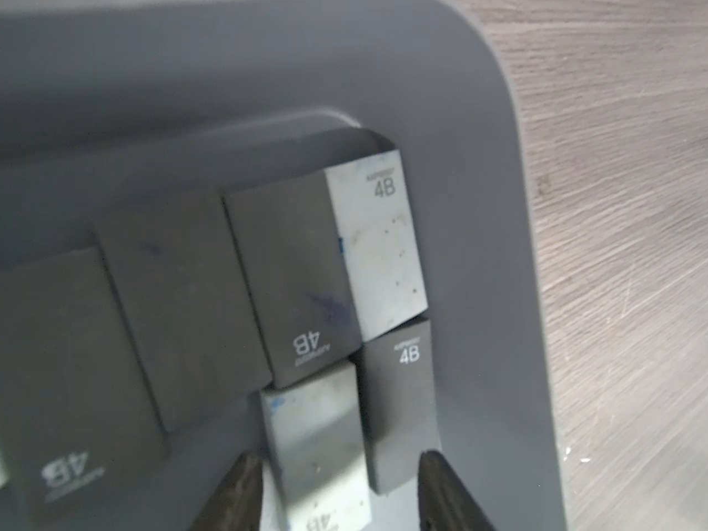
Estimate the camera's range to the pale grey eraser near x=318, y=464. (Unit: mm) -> 87 mm.
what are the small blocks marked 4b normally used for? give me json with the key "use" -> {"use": "rubbing out pencil marks"}
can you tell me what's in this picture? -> a grey plastic tray on a wood-grain surface holds several dark and pale 4b erasers, with the tips of two dark gripper fingers showing at the bottom edge.
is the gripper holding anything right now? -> doesn't look like it's gripping anything
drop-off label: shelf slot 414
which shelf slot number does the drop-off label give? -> the label says shelf slot 414.
